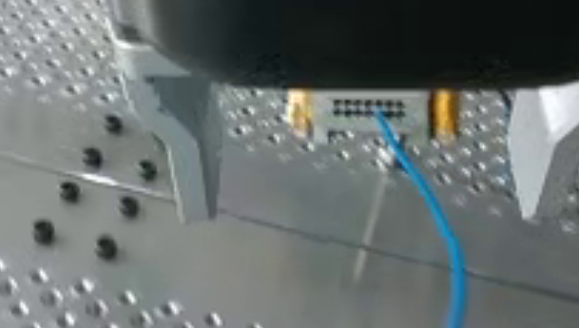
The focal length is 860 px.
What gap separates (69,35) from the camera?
54.7cm

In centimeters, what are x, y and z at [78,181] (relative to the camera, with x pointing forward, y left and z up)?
(44.5, 10.8, -0.9)

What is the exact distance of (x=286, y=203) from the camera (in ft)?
1.50

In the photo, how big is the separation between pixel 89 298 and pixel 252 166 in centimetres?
12.5

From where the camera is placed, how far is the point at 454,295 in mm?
417

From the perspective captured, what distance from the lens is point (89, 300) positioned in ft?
1.27

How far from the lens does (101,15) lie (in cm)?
57.0

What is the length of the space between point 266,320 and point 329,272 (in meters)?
0.04

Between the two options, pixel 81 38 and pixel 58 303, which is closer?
pixel 58 303

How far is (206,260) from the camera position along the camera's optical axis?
1.365ft

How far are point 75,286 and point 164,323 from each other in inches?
1.75

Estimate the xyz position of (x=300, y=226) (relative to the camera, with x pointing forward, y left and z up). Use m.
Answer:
(0.444, -0.006, -0.032)

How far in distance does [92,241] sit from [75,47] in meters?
0.17

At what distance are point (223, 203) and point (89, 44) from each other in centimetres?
16.2

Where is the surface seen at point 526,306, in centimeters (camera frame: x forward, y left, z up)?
(42.5, -11.6, -7.0)

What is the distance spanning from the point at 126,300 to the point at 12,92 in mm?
165

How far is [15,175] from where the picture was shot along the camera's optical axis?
441 mm

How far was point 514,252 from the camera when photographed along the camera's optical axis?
17.91 inches

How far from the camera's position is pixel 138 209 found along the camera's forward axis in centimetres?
43.6
